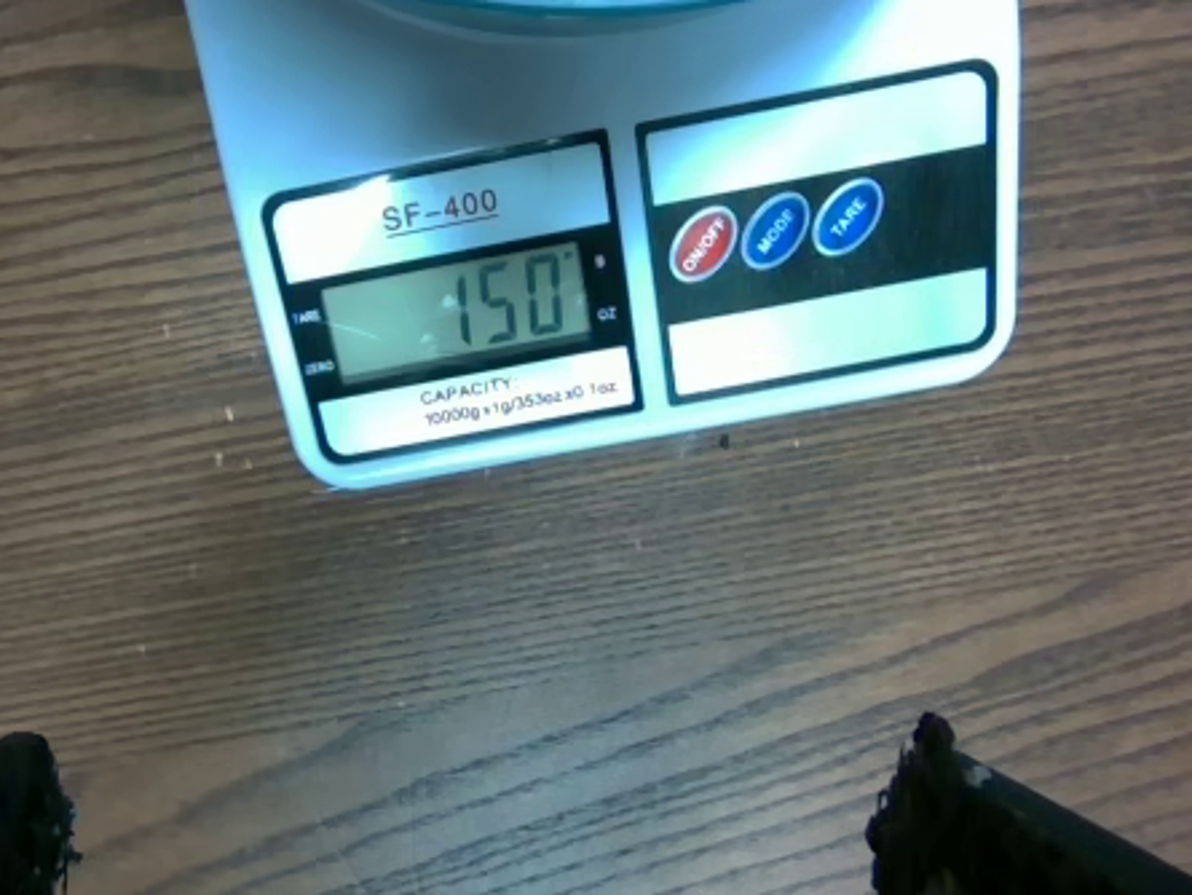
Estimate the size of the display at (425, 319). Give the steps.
Physical size: about 5.1 cm
Edge pixels: (334, 338), (584, 288)
Size in pixels = sqrt((584 - 334)^2 + (338 - 288)^2) = 255 px
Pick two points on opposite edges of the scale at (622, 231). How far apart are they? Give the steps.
Physical size: about 15.4 cm
Edge pixels: (242, 241), (1016, 241)
Size in pixels = 1016 - 242 = 774 px
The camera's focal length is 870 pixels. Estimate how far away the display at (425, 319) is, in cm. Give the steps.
Depth = focal length * physical size / size in pixels = 870 * 5.1 / 255 = 17.4 cm
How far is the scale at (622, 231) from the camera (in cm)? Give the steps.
Depth = focal length * physical size / size in pixels = 870 * 15.4 / 774 = 17.3 cm
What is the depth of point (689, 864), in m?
0.22
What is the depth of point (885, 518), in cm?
20.3
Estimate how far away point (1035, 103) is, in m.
0.18
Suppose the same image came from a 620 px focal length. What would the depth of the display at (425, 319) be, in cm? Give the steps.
Depth = focal length * physical size / size in pixels = 620 * 5.1 / 255 = 12.4 cm
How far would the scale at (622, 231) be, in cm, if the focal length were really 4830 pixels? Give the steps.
Depth = focal length * physical size / size in pixels = 4830 * 15.4 / 774 = 96.1 cm
